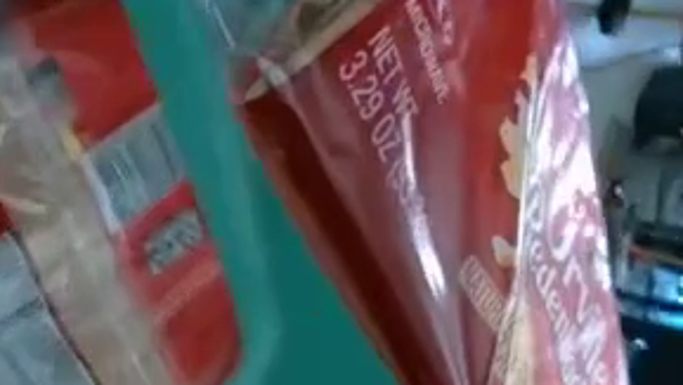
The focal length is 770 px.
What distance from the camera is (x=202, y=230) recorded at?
0.286m

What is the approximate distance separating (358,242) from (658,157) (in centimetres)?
445.4

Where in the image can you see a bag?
[525,237]

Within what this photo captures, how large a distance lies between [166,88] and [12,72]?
0.189 feet

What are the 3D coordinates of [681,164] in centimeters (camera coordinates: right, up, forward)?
(187.2, 15.5, 414.4)

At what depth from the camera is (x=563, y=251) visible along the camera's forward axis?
12.1cm

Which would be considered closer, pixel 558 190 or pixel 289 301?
pixel 558 190

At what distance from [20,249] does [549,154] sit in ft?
0.550

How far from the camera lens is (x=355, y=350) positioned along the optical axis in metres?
0.313

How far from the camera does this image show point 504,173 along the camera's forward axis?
9.8cm

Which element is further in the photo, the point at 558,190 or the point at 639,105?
the point at 639,105

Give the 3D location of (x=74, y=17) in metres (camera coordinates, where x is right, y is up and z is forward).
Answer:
(-0.076, 0.049, 0.231)

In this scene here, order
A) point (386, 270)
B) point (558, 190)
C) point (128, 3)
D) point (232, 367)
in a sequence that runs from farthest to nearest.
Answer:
1. point (232, 367)
2. point (128, 3)
3. point (558, 190)
4. point (386, 270)

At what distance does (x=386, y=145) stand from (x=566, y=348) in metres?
0.056

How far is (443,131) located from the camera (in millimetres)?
92

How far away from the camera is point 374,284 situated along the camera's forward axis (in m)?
0.082

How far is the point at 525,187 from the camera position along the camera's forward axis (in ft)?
0.337

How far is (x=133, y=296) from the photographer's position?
10.41 inches
